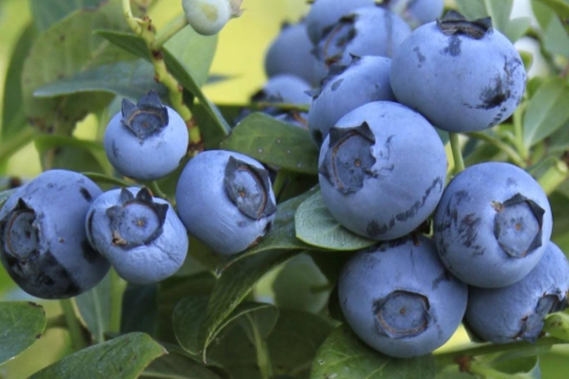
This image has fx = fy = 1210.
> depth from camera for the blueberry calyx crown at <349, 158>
Roughly 0.140 m.
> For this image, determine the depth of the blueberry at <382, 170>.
Roughly 0.139 m.
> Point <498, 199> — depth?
Roughly 0.141 m.
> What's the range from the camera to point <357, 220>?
Roughly 0.142 m.
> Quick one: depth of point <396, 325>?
Roughly 0.146 m.
